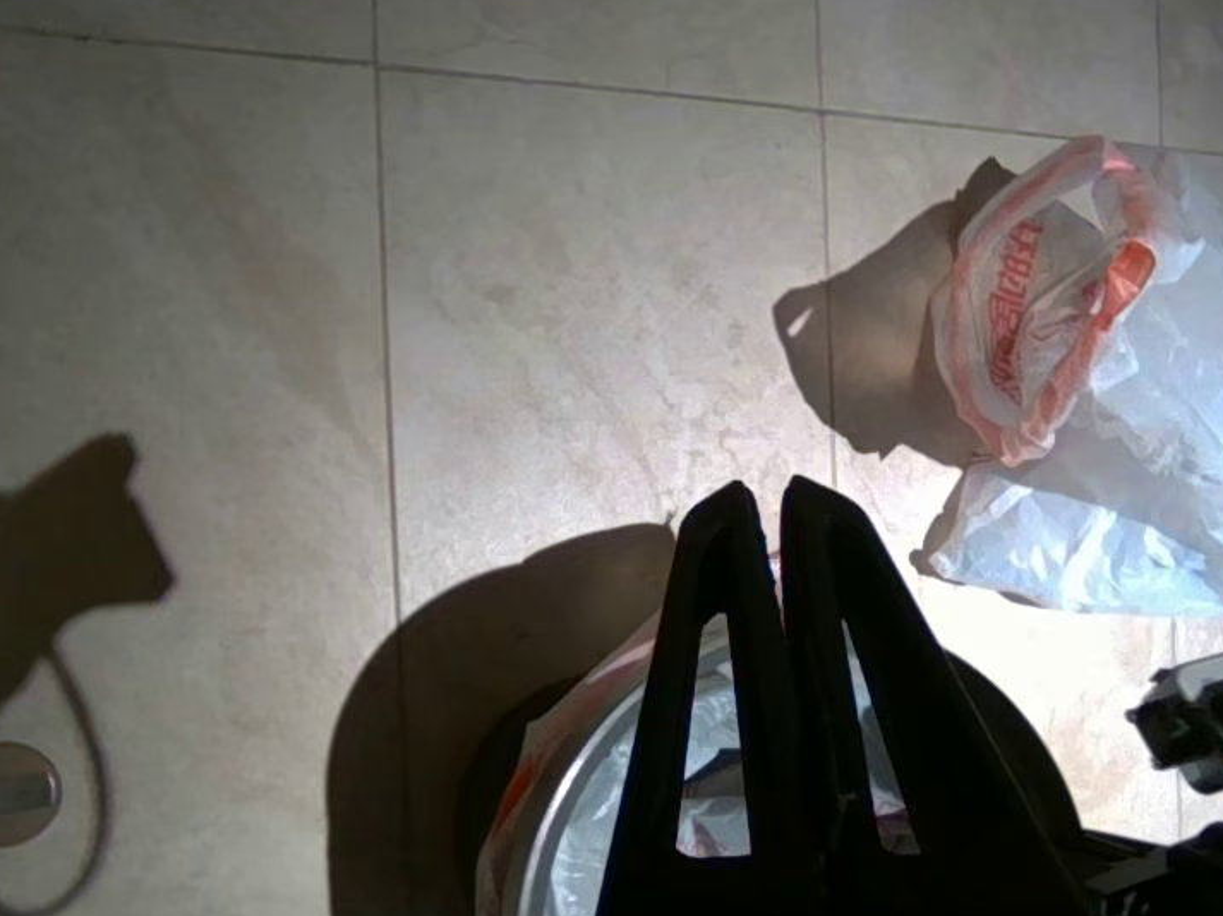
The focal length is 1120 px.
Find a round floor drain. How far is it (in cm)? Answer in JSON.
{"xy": [4, 783], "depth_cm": 64.2}
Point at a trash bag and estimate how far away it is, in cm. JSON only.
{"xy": [1155, 397], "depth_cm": 54.4}
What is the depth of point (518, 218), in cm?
73.7
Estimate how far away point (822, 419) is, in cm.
79.9
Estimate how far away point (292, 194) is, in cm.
69.4
